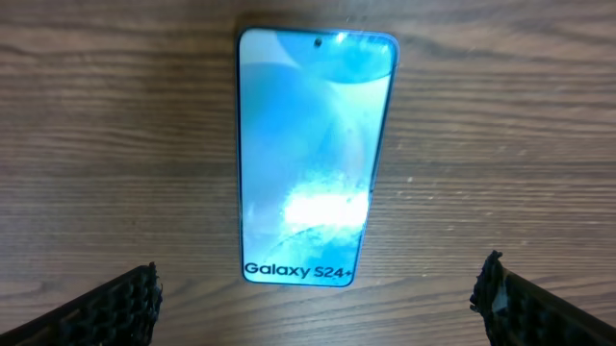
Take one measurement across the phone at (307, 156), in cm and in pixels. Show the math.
Real span ≈ 7.5 cm
Edge pixels: (238, 154), (377, 159)
Span in pixels = sqrt((377 - 238)^2 + (159 - 154)^2) = 139 px
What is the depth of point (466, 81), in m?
0.160
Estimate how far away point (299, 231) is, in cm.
18.9
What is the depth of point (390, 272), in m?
0.219
